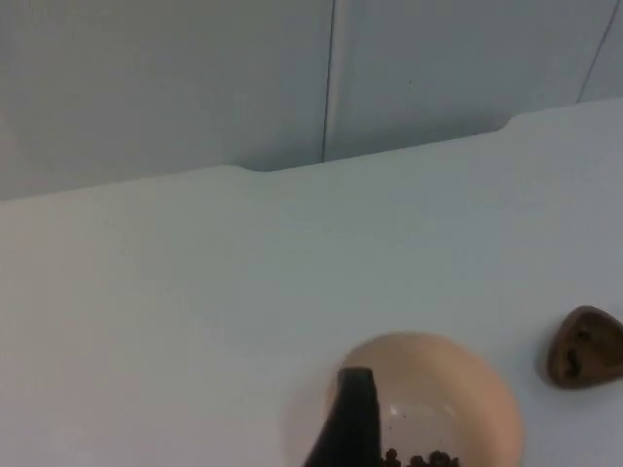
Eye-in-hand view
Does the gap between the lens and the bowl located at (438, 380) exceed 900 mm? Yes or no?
No.

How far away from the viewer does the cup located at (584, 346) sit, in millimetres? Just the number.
568

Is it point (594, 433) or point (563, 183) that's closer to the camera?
point (594, 433)

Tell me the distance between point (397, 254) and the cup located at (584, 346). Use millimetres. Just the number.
202

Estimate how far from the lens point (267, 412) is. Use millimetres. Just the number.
505

